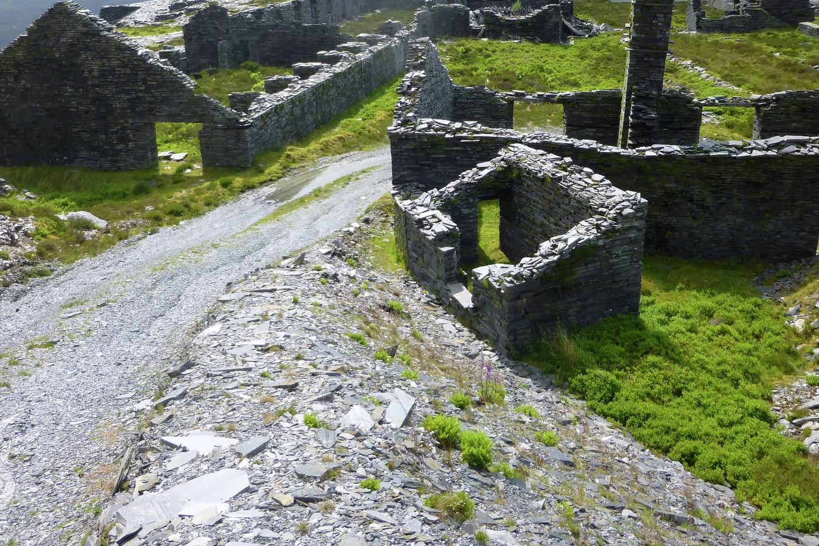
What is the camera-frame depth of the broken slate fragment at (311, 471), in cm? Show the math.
Edge pixels: (294, 469), (329, 469)
Physical size across the view ~ 40.3 cm
Size in the image = 329 - 294 = 35 px
Focal length ~ 640 px
Distance from the camera = focal length * physical size / size in the image = 640 * 40.3 / 35 = 736.9 cm
